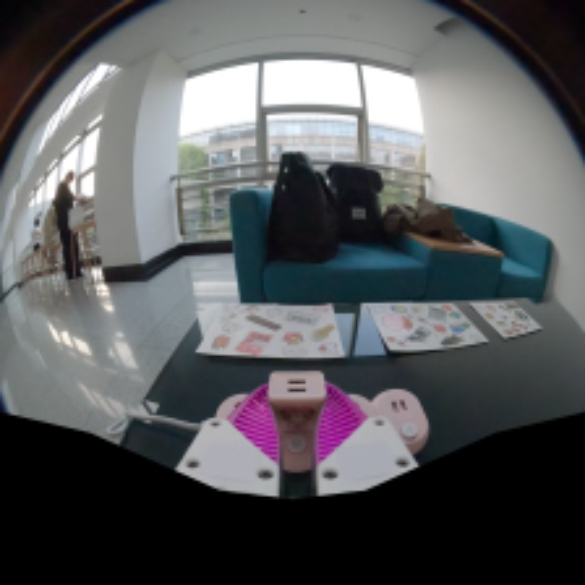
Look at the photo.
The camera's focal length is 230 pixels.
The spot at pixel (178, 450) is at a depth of 0.16 meters.
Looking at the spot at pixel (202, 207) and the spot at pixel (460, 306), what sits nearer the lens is the spot at pixel (460, 306).
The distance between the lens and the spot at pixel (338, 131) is 2.23 meters.
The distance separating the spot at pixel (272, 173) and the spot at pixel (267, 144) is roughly 0.41 meters.
